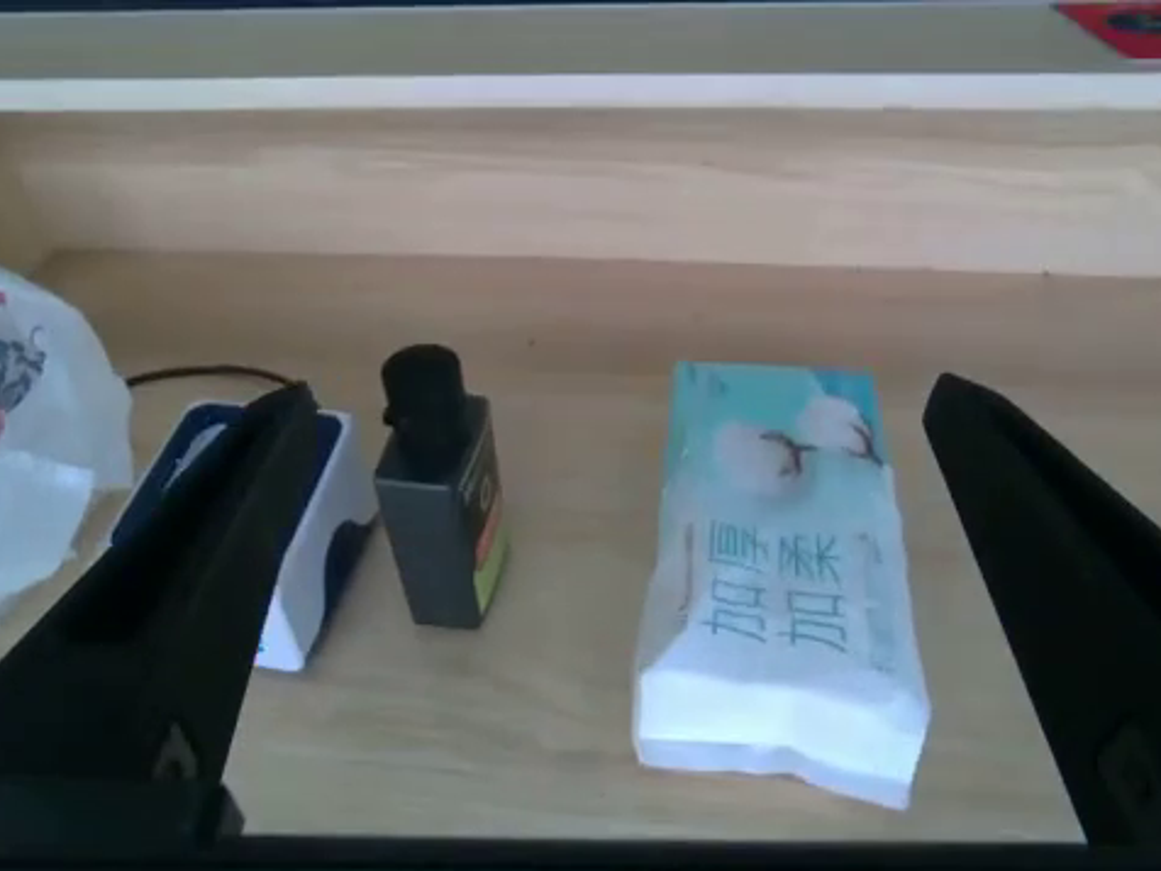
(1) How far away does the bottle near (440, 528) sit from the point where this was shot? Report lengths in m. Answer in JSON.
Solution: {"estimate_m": 0.338}
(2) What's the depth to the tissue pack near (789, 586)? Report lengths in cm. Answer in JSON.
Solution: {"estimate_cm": 33.2}
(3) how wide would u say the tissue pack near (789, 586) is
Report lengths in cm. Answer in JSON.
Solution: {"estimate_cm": 10.6}
